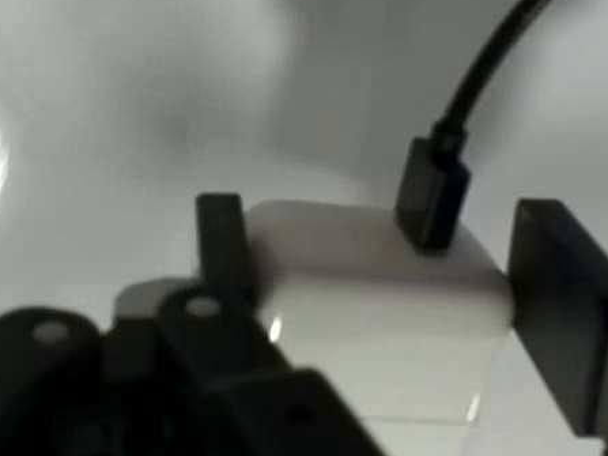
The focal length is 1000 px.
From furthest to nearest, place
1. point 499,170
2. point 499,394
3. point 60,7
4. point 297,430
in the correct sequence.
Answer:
1. point 499,394
2. point 499,170
3. point 60,7
4. point 297,430

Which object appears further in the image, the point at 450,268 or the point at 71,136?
the point at 71,136

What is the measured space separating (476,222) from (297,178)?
0.044 m

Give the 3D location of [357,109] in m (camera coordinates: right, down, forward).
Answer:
(0.011, -0.026, 0.219)

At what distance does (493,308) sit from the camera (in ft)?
0.548

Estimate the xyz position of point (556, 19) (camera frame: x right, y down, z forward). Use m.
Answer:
(0.053, -0.044, 0.213)

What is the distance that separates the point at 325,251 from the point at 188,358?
2.14 inches

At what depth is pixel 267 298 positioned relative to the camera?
15.7 cm

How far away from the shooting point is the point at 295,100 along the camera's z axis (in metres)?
0.216

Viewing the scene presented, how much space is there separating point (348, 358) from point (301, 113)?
0.231 feet

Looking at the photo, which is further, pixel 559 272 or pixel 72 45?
pixel 72 45

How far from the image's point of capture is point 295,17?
20.7 cm

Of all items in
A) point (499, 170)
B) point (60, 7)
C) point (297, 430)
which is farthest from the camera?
point (499, 170)

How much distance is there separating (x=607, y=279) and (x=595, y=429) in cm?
2.1

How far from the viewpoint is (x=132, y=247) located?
232 mm

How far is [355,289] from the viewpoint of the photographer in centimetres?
16.1

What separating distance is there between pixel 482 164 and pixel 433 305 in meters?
0.074

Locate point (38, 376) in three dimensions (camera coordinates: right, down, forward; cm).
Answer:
(-2.9, 1.6, 10.8)

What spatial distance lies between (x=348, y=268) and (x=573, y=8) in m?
0.087

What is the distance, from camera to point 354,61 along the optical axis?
0.699ft

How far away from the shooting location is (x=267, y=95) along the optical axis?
21.5cm

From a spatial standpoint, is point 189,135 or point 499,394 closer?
point 189,135

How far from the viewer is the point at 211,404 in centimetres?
10.3
